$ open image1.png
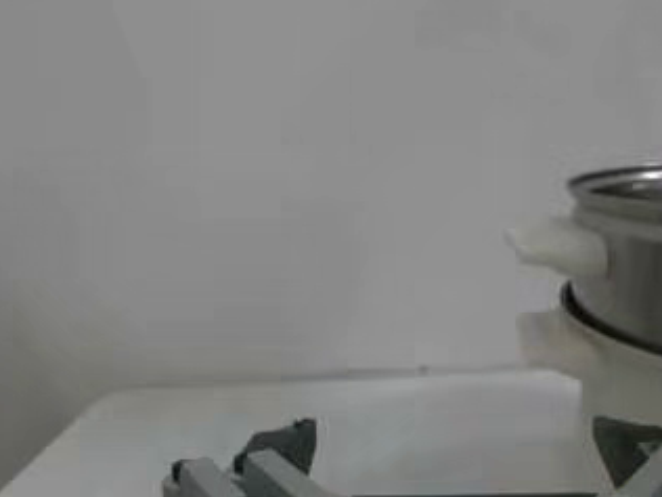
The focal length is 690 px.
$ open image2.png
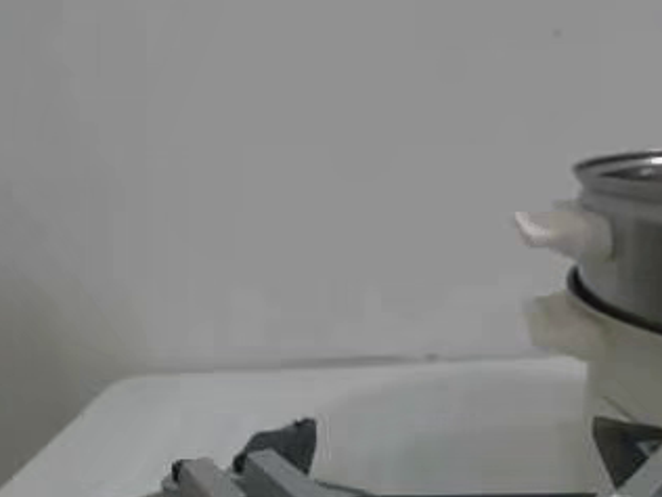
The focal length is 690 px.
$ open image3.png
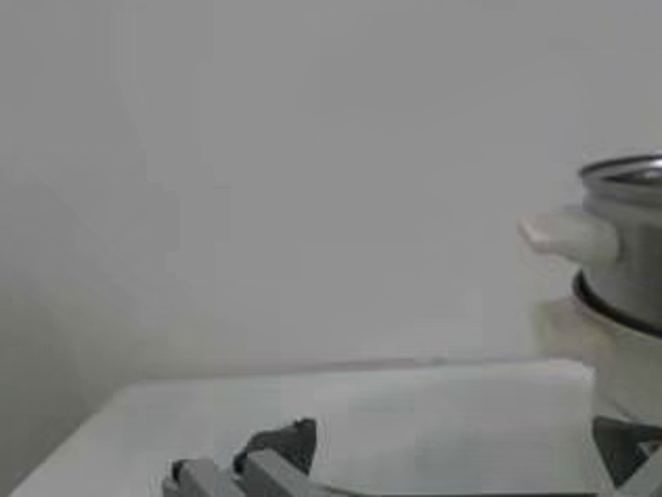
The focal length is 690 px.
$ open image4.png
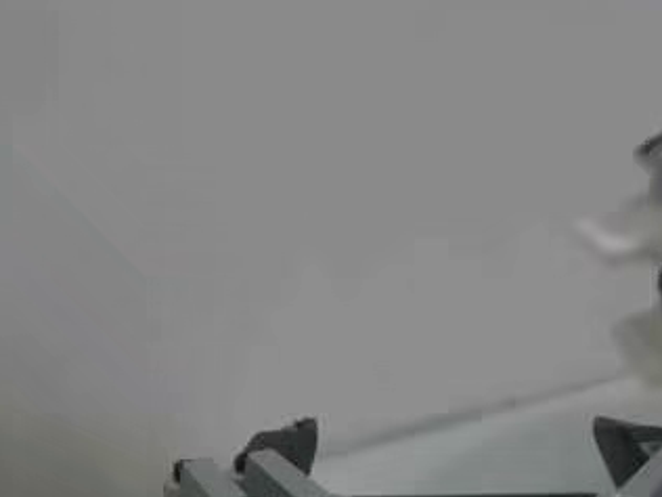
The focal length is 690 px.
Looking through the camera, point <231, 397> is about 63.4 centimeters away.
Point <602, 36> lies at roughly 55.0 centimeters from the camera.
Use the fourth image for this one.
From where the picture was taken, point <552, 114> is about 56.4 centimeters away.
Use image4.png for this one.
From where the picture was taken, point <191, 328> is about 62.9 centimeters away.
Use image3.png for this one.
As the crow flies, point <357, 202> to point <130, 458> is 30.0 centimeters.
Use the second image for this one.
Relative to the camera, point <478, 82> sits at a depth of 64.0 centimeters.
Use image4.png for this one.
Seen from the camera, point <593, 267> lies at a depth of 57.8 centimeters.
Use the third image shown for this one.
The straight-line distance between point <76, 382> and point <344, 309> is 28.8 centimeters.
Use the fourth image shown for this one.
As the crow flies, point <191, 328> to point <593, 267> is 35.9 centimeters.
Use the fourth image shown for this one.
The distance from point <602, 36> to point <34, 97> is 47.6 centimeters.
